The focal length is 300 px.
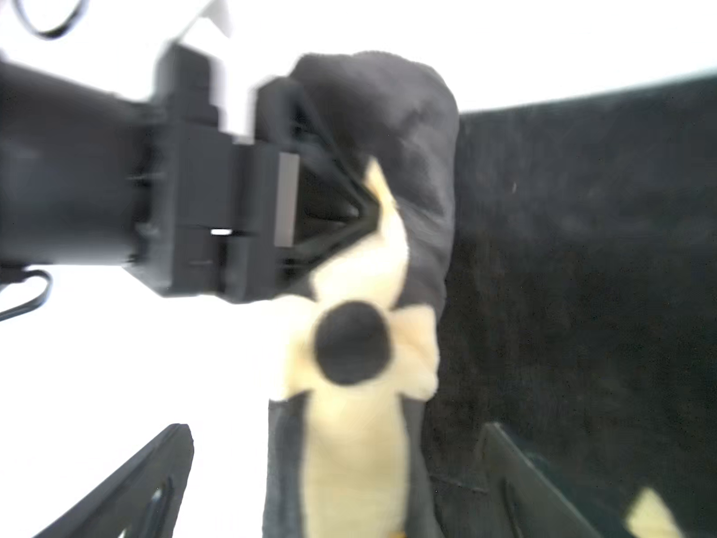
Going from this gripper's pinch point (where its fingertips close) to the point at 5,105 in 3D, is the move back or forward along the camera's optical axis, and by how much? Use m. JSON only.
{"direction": "back", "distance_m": 0.032}

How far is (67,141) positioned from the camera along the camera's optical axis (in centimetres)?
7.1

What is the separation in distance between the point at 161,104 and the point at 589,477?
0.23 meters

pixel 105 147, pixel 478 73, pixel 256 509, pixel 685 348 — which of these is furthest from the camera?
pixel 478 73

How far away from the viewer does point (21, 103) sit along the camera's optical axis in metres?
0.07

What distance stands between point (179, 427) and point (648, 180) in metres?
0.23

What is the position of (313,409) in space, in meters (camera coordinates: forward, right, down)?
(0.125, -0.019, 0.055)

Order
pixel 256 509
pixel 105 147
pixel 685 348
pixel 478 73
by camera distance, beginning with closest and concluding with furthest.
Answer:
pixel 105 147 → pixel 685 348 → pixel 256 509 → pixel 478 73

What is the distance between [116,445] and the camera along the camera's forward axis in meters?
0.21

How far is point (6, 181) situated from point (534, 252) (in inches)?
8.19

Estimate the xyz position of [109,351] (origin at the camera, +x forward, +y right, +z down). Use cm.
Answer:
(23.2, -20.7, 6.4)

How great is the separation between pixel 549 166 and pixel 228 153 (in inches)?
6.80

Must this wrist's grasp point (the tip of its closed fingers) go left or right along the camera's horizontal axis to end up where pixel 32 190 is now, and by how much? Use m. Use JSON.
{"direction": "left", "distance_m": 0.074}

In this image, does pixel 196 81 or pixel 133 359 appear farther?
pixel 133 359

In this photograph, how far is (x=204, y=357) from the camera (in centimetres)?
21.0

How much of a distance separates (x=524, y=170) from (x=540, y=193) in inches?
0.63

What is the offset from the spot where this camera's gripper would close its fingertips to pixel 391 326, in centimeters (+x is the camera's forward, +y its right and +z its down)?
(4.0, 2.2, -2.7)

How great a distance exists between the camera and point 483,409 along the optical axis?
169 millimetres

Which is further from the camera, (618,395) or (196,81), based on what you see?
(618,395)

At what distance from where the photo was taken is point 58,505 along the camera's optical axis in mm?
216

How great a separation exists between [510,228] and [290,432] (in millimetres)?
152

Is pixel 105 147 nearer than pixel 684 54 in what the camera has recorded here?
Yes

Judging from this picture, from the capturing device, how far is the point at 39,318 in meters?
0.26

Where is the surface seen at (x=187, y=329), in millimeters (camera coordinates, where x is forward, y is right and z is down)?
(217, -130, 43)

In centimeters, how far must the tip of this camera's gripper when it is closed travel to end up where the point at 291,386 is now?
3.8

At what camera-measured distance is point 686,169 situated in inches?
6.52

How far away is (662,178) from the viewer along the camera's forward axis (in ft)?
0.55
